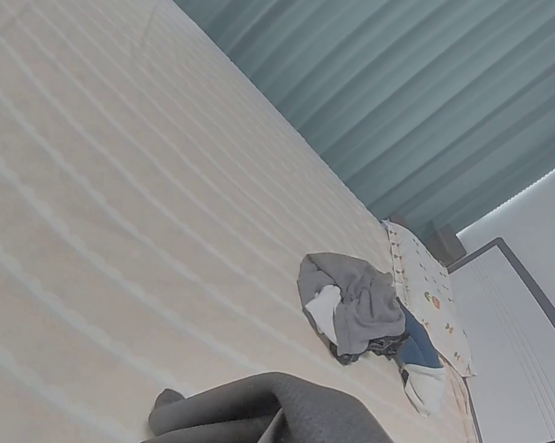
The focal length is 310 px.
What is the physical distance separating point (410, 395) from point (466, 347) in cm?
52.1

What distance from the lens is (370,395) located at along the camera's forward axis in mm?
555

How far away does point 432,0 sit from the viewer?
1.250m

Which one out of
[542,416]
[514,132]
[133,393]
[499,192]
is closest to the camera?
[133,393]

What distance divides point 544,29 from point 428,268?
143.8cm

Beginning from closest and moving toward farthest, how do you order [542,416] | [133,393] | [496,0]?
[133,393] → [542,416] → [496,0]

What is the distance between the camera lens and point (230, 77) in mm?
1150

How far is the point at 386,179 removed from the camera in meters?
1.699

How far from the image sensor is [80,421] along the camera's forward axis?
8.87 inches

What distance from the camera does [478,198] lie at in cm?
161.2

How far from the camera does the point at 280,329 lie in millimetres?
501

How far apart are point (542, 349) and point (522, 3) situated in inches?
65.04

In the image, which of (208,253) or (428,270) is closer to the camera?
(208,253)

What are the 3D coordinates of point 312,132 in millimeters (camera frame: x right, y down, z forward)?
(186, -490, 1680)

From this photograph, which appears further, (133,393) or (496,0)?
(496,0)

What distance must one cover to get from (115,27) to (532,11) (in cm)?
184.4

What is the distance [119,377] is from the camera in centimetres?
27.9

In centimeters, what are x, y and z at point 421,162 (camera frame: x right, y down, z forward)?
(78.9, -33.9, 161.4)

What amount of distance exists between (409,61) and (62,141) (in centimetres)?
156.0

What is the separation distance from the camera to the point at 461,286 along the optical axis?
133.4 centimetres

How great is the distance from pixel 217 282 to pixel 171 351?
5.63 inches

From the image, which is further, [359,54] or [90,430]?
[359,54]

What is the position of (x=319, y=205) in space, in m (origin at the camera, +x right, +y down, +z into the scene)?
(0.136, -0.053, 1.003)
